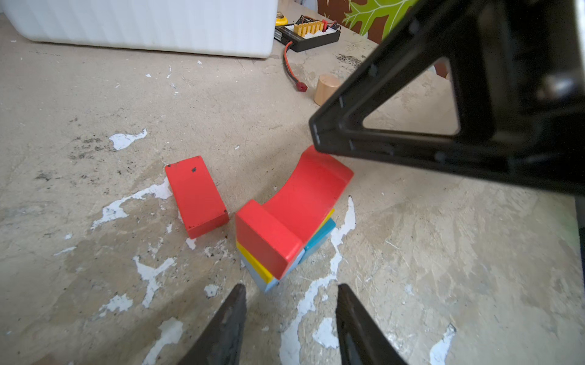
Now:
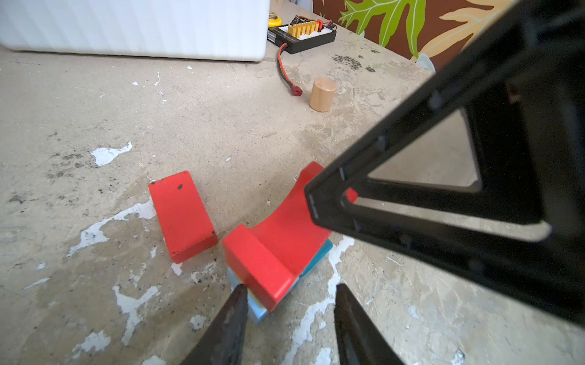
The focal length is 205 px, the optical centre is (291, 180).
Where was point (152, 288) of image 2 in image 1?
[169, 260]
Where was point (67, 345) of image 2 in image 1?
[94, 305]
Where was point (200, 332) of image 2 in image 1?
[213, 299]
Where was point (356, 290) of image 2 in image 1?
[357, 268]
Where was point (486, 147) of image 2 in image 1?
moved
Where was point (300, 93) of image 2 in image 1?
[305, 89]
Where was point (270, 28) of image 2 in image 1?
[276, 27]
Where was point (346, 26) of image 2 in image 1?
[350, 26]
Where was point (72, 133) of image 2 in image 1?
[91, 119]
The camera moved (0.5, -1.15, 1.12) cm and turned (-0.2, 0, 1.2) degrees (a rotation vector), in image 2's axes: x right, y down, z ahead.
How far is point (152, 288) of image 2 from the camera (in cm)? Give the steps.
In image 1: (169, 260)
Lens distortion: small, but non-square pixels can throw off triangulation
Estimated depth ≈ 12.7 cm
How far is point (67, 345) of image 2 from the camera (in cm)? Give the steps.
In image 1: (94, 305)
Lens distortion: small, but non-square pixels can throw off triangulation
Estimated depth ≈ 10.7 cm
